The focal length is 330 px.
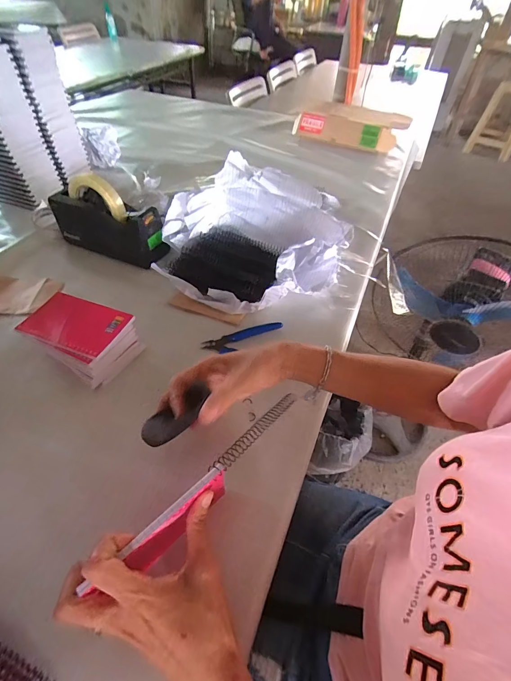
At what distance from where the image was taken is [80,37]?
2053 mm

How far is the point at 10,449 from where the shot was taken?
0.38 m

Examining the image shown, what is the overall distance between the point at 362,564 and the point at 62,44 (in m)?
2.90

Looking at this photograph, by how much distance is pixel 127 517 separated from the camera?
34.0 cm

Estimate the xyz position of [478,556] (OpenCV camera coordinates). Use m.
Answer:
(0.138, 0.133, 0.205)

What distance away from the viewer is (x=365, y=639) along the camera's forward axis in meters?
0.30

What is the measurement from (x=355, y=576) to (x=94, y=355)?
0.39m

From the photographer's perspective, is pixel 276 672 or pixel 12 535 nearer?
pixel 12 535

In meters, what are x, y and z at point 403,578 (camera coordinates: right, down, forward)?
(0.112, 0.180, 0.251)

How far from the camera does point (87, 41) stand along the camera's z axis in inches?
82.09

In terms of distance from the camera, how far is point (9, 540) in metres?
0.32

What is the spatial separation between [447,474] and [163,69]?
2.90 m

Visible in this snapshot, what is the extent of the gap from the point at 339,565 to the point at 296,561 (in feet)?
0.41

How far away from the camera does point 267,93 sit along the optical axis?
1612mm

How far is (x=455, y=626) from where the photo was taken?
0.19m

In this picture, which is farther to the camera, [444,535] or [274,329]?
[274,329]

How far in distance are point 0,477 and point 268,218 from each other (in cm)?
54.6

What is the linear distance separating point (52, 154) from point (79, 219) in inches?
9.27

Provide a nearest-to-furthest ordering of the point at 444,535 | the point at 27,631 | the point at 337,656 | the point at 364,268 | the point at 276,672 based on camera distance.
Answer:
the point at 444,535
the point at 27,631
the point at 337,656
the point at 276,672
the point at 364,268

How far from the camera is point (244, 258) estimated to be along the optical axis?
0.57m

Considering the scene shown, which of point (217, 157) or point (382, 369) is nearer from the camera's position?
point (382, 369)

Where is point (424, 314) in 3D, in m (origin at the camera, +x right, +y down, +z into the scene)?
(0.374, -0.057, 0.732)

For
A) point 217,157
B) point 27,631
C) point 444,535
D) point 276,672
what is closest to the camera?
point 444,535
